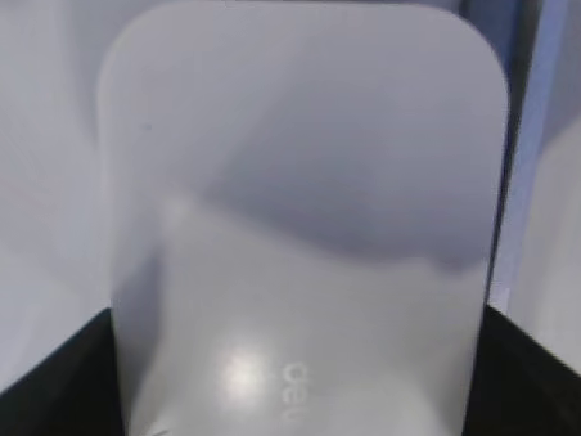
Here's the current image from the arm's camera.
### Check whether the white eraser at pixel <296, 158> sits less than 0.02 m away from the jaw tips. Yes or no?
No.

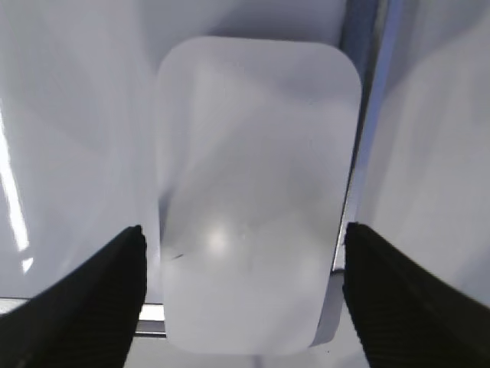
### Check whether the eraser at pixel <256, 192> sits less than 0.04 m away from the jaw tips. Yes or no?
Yes.

